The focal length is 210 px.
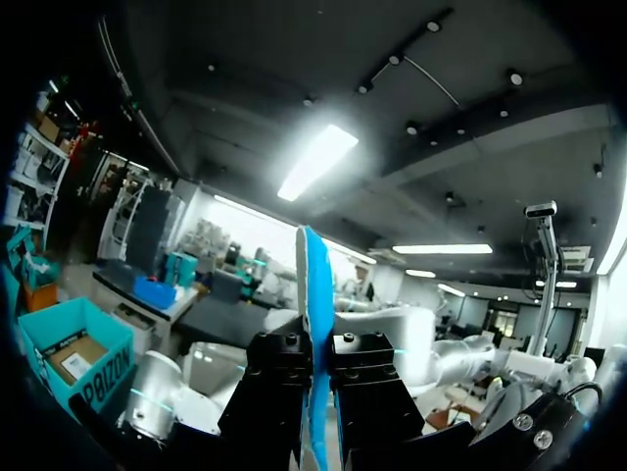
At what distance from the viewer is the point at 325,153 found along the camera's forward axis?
2132 mm

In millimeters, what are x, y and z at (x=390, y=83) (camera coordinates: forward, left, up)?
(1519, -703, 1546)

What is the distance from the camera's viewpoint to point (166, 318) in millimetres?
1027

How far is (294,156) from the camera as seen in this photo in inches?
130.64

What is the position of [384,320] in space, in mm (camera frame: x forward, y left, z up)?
(347, -120, -145)

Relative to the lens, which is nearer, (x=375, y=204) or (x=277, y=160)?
(x=277, y=160)

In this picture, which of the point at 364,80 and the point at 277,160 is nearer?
the point at 364,80

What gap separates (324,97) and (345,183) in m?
1.739

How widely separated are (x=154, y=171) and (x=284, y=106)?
176.91 inches

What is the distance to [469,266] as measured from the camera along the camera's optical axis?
4793 millimetres

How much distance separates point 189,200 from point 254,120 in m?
3.417

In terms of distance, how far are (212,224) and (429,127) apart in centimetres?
525.5

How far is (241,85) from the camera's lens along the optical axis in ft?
6.782

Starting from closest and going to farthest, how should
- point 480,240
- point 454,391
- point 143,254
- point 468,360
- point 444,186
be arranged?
point 468,360 → point 143,254 → point 454,391 → point 444,186 → point 480,240

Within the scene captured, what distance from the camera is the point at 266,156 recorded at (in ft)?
11.793

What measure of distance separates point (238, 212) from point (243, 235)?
63.7 cm

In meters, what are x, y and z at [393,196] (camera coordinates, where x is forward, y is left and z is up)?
(3.458, -1.318, 0.782)

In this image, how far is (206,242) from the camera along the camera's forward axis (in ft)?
15.948

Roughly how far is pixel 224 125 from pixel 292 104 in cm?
153.5

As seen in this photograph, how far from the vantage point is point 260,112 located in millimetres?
2542

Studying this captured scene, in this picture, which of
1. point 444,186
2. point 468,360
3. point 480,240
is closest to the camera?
point 468,360

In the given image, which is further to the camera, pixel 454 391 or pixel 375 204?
pixel 375 204

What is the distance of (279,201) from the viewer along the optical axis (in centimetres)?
518.1
